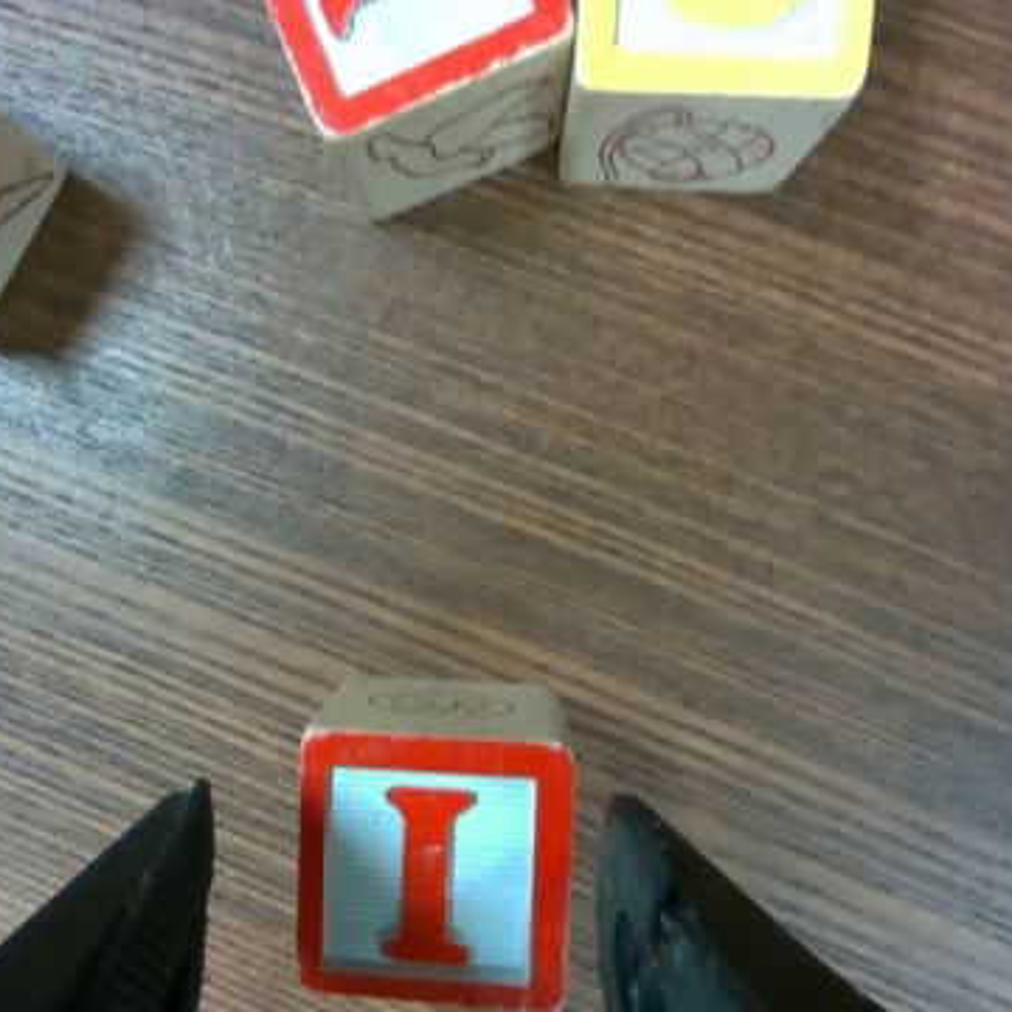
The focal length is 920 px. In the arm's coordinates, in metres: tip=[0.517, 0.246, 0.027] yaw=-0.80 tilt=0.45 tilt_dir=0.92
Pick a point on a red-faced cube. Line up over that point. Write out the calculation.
Red-faced cube: at (434, 757)
Where the gripper would land: (402, 837)
Offset right in the image ≈ 0.003 m
Offset up in the image ≈ 0.009 m
Image right, in the arm's axes = (cos(yaw), sin(yaw)) = (cos(-0.80), sin(-0.80)) = (0.697, -0.717)
Image up, in the arm's axes = (-sin(yaw), cos(yaw)) = (0.717, 0.697)
Move = offset right × image right + offset up × image up = 0.003 × (0.697, -0.717) + 0.009 × (0.717, 0.697) = (0.009, 0.004) m
Target = tip + move = (0.517, 0.246) + (0.009, 0.004) = (0.526, 0.250) m
Length of the move = √(0.009² + 0.004²) = 0.010 m
Already lined up (within 0.02 m)? 0.010 < 0.02, so yes
